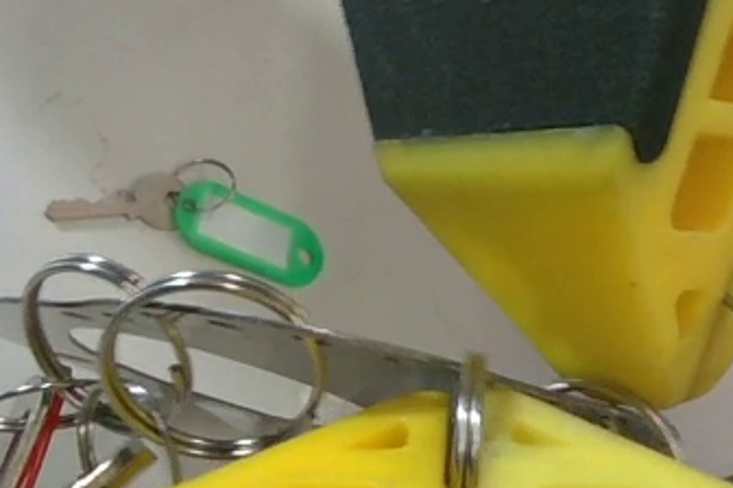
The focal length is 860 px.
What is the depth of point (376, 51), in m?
0.094
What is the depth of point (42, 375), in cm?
19.5
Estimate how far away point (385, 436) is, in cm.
8.1
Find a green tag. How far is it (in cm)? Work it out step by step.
Location: (225, 225)
Endpoints: (177, 200), (320, 269)
Span in pixels = √((320 − 177)² + (269 − 200)²) = 159 px
Physical span ≈ 4.8 cm
Distance = focal length × physical span / span in pixels = 860 × 4.8 / 159 = 26.0 cm
